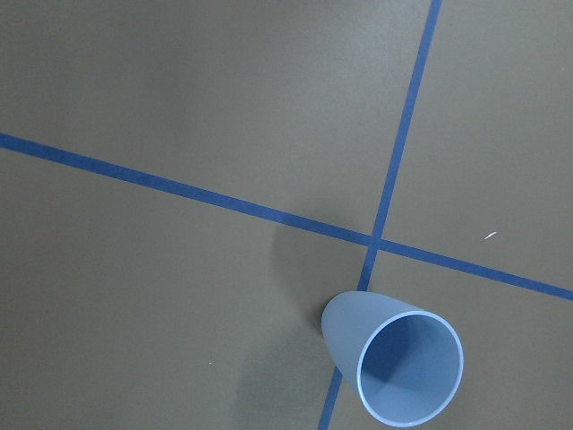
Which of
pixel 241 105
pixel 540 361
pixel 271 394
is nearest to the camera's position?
pixel 241 105

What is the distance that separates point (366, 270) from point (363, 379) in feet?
0.305

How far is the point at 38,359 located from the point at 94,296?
0.061m

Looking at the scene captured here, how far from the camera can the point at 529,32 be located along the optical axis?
40.7 centimetres

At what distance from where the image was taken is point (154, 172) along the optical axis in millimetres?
324

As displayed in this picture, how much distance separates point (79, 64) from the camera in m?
0.305

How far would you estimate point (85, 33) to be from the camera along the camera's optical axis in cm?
30.4

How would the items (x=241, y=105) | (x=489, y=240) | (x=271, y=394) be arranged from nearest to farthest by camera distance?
(x=241, y=105) < (x=271, y=394) < (x=489, y=240)

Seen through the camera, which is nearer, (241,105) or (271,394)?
(241,105)

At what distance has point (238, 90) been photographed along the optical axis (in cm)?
33.6

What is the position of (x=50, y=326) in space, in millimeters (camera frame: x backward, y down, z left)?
(-312, 82, 178)

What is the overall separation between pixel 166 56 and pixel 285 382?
28.7 centimetres

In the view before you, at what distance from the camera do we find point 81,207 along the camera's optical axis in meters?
0.312

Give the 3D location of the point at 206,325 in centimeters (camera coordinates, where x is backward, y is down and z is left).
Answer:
(-34.3, 8.9, 6.6)

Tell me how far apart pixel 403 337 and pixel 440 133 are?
0.189 metres

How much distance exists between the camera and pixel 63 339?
0.315m

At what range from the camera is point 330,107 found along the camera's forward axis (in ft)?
1.175

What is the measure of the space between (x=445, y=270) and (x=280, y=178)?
0.186 m

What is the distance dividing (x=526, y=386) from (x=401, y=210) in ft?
0.800

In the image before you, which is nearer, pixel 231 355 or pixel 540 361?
pixel 231 355

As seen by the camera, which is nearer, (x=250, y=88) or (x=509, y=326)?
(x=250, y=88)

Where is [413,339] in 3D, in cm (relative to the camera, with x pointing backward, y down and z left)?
(-33.1, 9.7, -10.0)

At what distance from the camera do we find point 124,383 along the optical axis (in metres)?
0.330
